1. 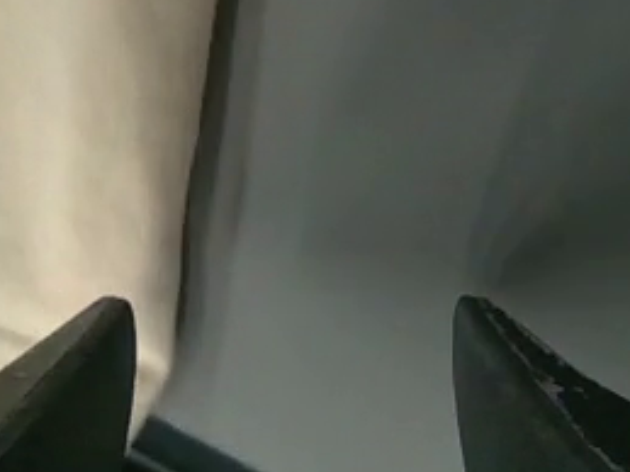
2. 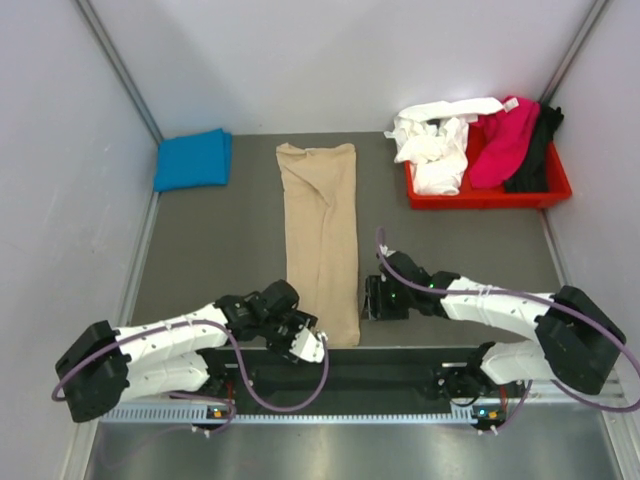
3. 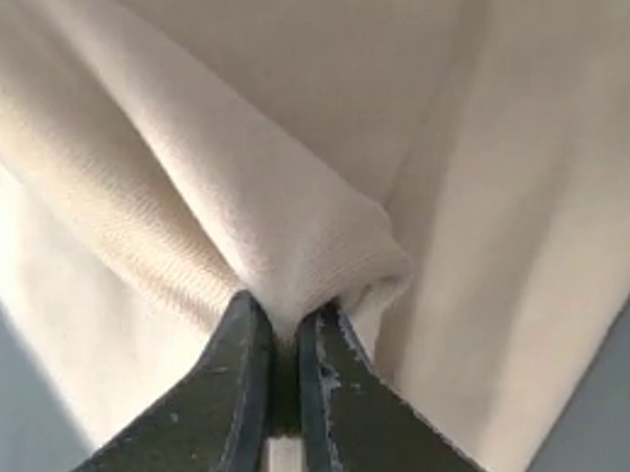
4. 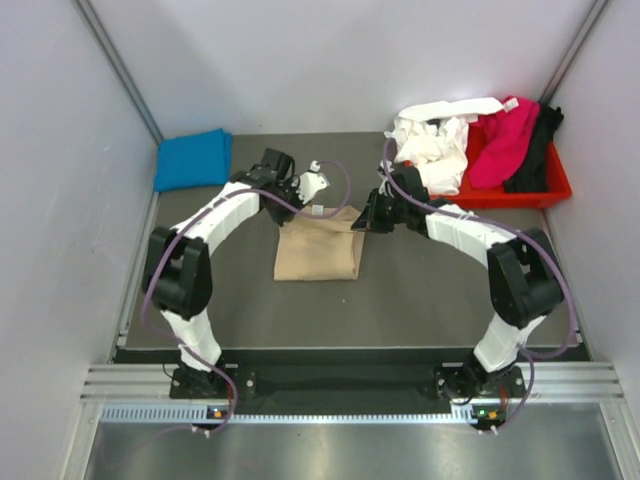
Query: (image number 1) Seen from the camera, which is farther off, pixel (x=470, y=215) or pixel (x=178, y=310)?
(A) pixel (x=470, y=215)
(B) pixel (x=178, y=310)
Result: B
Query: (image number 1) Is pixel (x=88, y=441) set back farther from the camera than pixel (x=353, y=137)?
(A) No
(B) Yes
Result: A
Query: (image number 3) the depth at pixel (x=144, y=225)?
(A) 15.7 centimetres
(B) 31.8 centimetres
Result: A
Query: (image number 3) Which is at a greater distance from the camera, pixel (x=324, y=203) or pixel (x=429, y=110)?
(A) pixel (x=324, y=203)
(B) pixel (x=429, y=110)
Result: B
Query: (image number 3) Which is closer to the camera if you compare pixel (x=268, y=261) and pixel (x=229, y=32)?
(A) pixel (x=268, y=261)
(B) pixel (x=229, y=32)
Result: A
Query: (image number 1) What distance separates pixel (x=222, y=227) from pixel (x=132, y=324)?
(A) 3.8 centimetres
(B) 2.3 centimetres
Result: A
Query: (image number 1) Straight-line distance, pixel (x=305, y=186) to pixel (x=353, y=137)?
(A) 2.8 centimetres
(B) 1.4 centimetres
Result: B
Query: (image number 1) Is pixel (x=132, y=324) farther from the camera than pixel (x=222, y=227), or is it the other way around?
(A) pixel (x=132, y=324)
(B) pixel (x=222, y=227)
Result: B
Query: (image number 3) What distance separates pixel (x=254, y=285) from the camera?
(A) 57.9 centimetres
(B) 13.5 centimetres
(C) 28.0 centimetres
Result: B
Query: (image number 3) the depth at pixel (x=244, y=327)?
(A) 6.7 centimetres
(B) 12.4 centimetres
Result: B
